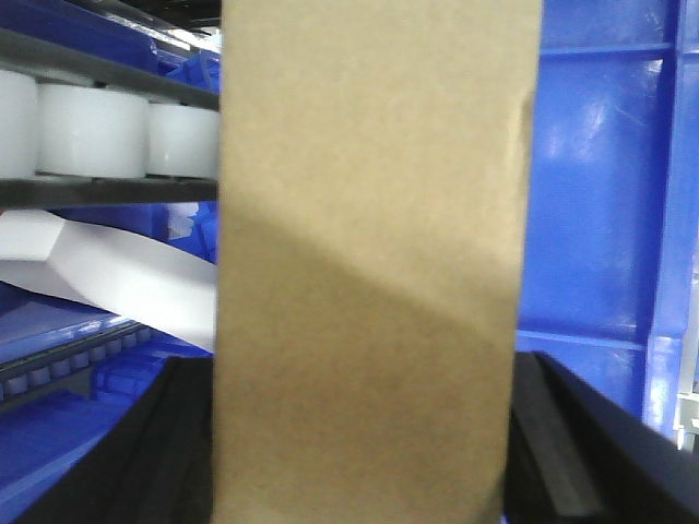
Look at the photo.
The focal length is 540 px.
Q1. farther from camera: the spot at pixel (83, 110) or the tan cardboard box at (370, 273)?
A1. The spot at pixel (83, 110) is further.

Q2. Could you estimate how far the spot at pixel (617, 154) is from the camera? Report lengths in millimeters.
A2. Its depth is about 266 millimeters.

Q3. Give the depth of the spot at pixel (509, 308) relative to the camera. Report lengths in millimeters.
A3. Estimated at 81 millimeters.

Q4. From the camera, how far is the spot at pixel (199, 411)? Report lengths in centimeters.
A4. That's 8.4 centimeters.

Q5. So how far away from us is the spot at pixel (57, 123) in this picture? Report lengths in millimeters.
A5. It's roughly 104 millimeters from the lens.

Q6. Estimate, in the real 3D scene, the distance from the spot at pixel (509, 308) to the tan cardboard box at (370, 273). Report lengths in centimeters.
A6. That's roughly 2.1 centimeters.

